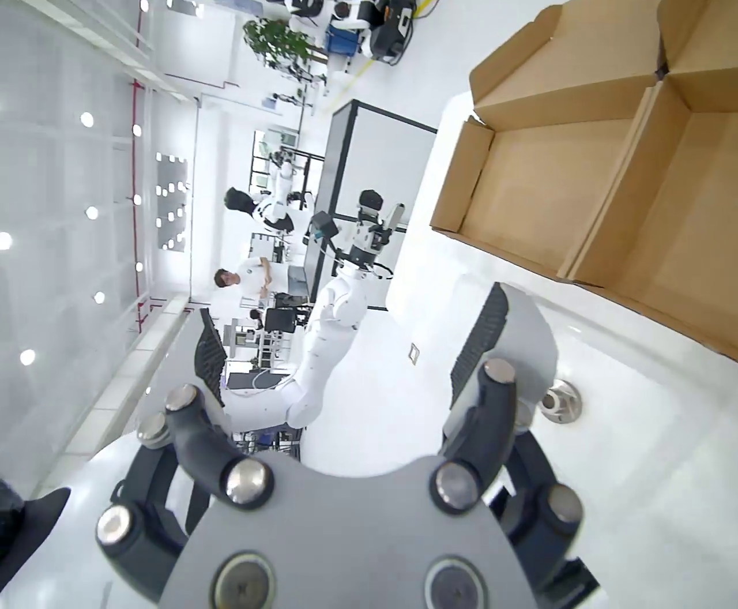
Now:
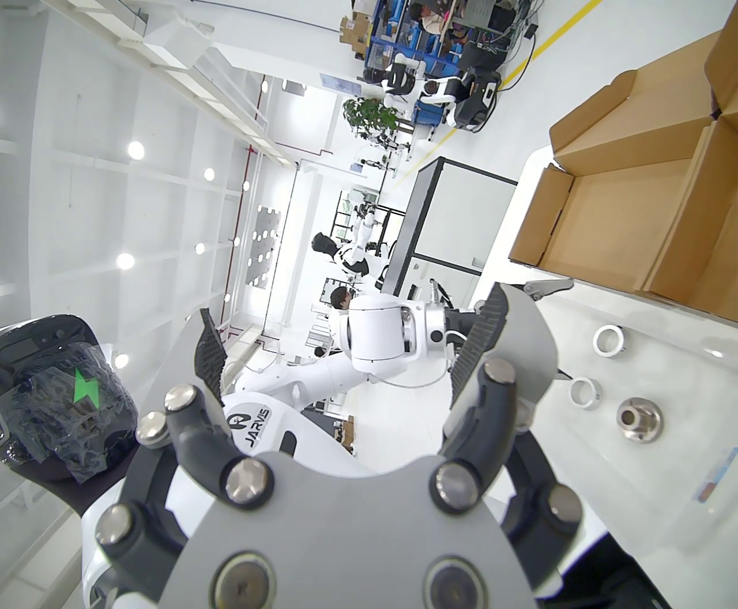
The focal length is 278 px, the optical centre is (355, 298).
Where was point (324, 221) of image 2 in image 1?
[239, 168]
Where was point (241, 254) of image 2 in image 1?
[146, 213]
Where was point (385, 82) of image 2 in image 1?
[289, 1]
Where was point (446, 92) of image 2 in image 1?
[359, 16]
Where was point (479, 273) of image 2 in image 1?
[404, 230]
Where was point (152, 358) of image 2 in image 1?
[61, 349]
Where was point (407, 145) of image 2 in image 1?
[322, 77]
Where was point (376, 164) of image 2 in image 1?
[290, 99]
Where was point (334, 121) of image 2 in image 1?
[236, 46]
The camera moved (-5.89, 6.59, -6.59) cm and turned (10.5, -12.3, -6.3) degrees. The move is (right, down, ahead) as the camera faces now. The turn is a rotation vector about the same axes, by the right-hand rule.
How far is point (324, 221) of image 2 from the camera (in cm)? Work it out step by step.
Same point in image 1: (239, 168)
Lens distortion: small
With the camera's turn undone = (239, 168) rotated by (-10.5, 12.3, 6.3) degrees = (320, 224)
Parallax in x = 320 - 324 = -4 px, too small to triangulate
Depth by eye ≈ 630.8 cm
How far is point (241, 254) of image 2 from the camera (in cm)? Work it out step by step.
Same point in image 1: (146, 213)
Lens distortion: small
With the camera's turn undone = (146, 213) rotated by (-10.5, 12.3, 6.3) degrees = (240, 257)
Parallax in y = 257 - 254 = 3 px, too small to triangulate
Depth by eye ≈ 622.5 cm
